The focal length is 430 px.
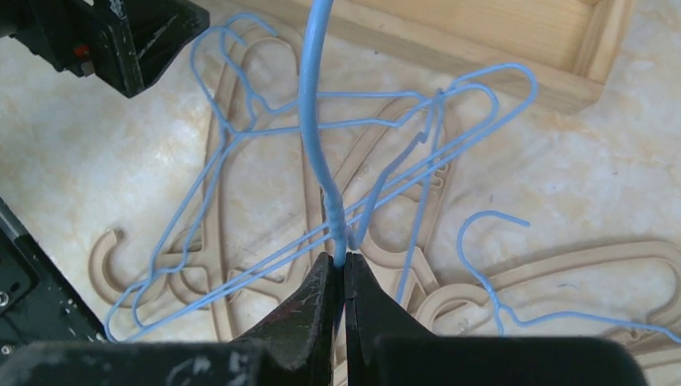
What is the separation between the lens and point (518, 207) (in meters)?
0.377

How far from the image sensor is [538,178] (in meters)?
0.375

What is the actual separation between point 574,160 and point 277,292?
0.294 meters

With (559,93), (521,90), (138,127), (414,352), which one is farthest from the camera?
(138,127)

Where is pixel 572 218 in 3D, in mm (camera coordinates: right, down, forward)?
(207, 23, 372)

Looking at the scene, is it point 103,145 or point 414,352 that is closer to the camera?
point 414,352

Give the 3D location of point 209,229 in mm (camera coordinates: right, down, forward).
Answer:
(-123, 35, 407)

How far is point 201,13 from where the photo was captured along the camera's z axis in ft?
0.931

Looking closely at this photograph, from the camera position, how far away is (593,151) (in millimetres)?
370

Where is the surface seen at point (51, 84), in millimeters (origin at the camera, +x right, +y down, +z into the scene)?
(-282, -105, 426)

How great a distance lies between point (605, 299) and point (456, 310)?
13.2 cm

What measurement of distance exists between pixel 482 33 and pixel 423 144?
0.110 metres

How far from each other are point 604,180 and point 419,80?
0.610 feet

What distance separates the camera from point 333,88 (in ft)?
1.301

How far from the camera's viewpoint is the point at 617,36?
1.045ft

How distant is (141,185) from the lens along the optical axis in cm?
41.6

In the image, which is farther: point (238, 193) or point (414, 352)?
point (238, 193)

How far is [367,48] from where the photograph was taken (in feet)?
1.277

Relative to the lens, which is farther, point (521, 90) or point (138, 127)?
point (138, 127)

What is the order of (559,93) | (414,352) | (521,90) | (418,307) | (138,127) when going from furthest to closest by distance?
(138,127) → (418,307) → (521,90) → (559,93) → (414,352)

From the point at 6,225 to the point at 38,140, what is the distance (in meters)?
0.090

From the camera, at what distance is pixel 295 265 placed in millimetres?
399

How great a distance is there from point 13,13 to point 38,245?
29.7 centimetres
